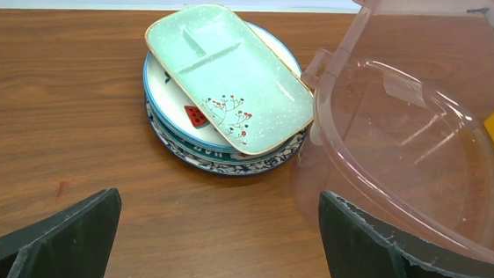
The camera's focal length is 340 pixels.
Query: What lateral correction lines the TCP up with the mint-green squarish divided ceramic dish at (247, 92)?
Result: 2.3 centimetres right, more or less.
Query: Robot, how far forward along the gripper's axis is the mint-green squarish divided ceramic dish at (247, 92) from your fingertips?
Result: 24.8 centimetres along the approach axis.
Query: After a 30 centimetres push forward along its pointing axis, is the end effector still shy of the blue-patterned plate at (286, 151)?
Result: no
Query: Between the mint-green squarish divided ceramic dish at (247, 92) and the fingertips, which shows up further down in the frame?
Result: The fingertips are further down in the frame.
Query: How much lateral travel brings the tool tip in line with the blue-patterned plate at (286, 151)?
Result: About 7.0 centimetres right, I think.
